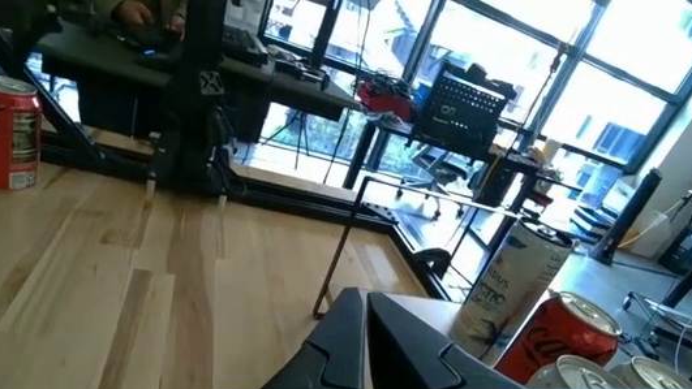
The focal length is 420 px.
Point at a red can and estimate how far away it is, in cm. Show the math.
Position in the image: (5, 112)
Edges: (5, 77), (5, 189)
Apparent span = 189 - 77 = 112 px
Real span ≈ 12.8 cm
Distance from the camera = focal length × real span / apparent span = 420 × 12.8 / 112 = 48.0 cm
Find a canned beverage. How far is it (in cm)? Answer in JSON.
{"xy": [574, 375], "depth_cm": 25.8}
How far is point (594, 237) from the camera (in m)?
4.52
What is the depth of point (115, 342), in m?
0.37
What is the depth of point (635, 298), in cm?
334.7
